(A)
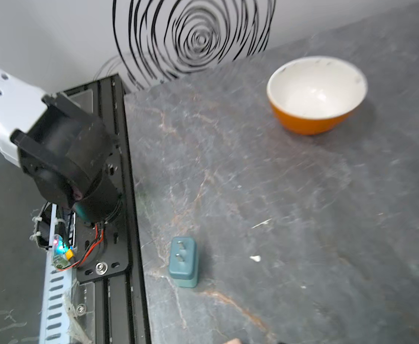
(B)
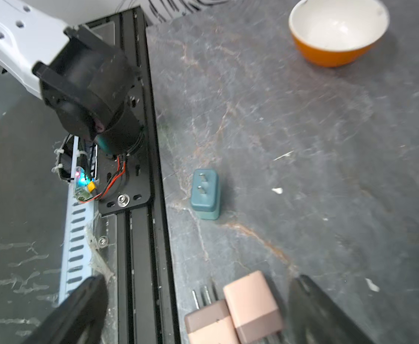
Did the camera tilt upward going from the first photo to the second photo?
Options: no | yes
no
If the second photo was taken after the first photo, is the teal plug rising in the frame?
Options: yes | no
yes
